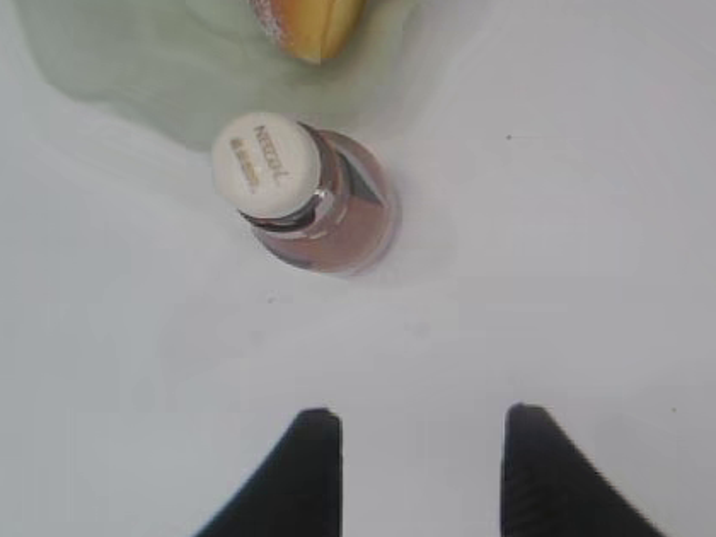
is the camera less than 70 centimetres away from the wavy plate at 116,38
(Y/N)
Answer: Y.
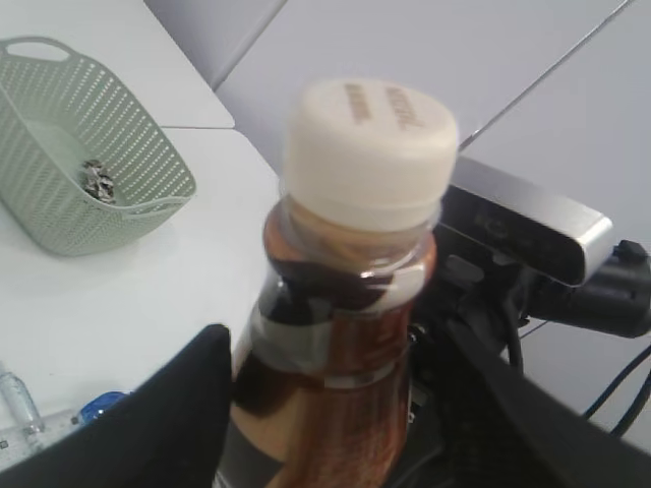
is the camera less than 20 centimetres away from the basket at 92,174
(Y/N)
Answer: N.
